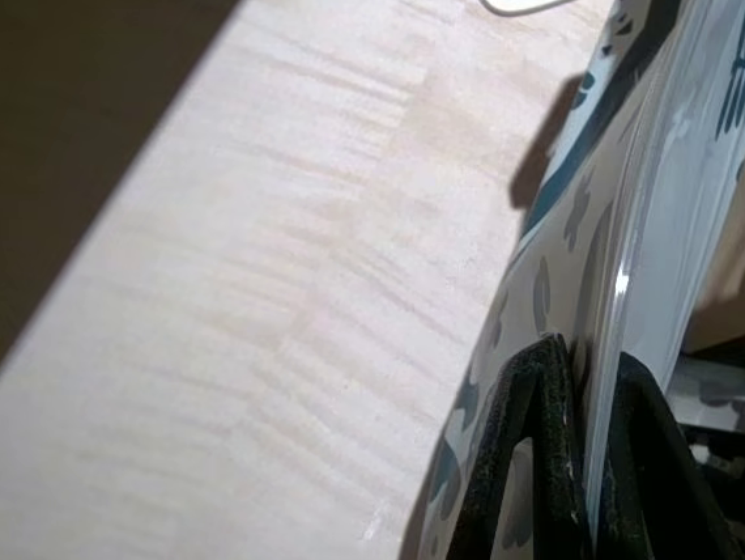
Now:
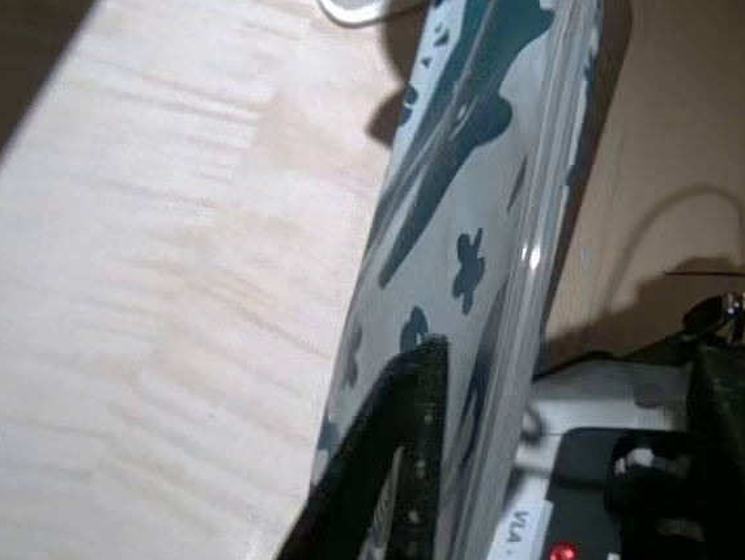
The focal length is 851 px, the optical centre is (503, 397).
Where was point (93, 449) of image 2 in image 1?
[234, 407]
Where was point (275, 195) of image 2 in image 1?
[419, 176]
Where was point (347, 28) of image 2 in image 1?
[499, 15]
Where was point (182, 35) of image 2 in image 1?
[341, 9]
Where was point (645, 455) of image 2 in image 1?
[701, 452]
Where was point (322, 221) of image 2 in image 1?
[462, 207]
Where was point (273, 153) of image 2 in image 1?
[421, 135]
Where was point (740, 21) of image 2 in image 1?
out of view
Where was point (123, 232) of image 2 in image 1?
[274, 199]
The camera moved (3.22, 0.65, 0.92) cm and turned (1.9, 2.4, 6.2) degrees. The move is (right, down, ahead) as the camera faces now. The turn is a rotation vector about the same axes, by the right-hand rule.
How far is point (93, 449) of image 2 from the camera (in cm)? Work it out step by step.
Match in image 1: (234, 407)
Lens distortion: small
With the camera's turn undone = (234, 407) rotated by (-1.9, -2.4, -6.2) degrees = (198, 467)
Disparity in x = 198 - 93 = 105 px
Pixels from centre = 198 - 503 = -305 px
Depth = (focal length * move right - pixels from centre * move ahead) / disparity = (851 * 3.22 - (-305) * 0.92) / 105 = (2740.22 - (-280.6)) / 105 = 3020.82 / 105 = 28.8 cm
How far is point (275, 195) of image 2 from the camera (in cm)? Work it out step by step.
Match in image 1: (419, 176)
Lens distortion: small
With the camera's turn undone = (419, 176) rotated by (-1.9, -2.4, -6.2) degrees = (362, 217)
Disparity in x = 362 - 275 = 87 px
Pixels from centre = 362 - 503 = -141 px
Depth = (focal length * move right - pixels from centre * move ahead) / disparity = (851 * 3.22 - (-141) * 0.92) / 87 = (2740.22 - (-129.72)) / 87 = 2869.94 / 87 = 33.0 cm
